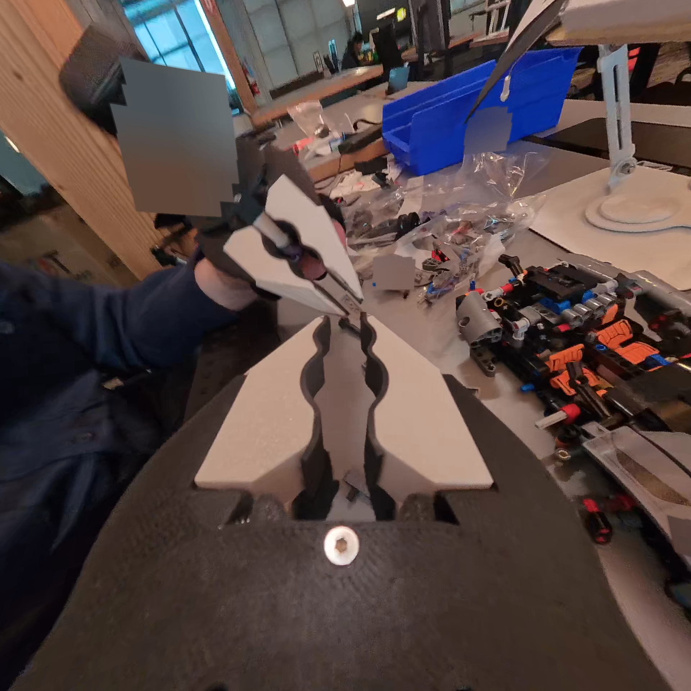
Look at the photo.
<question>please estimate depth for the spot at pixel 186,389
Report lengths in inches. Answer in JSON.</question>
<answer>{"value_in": 17.3}</answer>
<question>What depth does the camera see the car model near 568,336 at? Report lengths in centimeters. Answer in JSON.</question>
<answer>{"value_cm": 20.3}</answer>
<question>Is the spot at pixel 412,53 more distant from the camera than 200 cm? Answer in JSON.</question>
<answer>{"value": true}</answer>
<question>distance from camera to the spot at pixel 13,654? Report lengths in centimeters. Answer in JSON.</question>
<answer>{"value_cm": 22.8}</answer>
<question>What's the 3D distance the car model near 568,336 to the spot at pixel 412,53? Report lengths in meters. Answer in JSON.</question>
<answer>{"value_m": 4.727}</answer>
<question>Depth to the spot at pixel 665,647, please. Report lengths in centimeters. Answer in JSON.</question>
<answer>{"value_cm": 12.2}</answer>
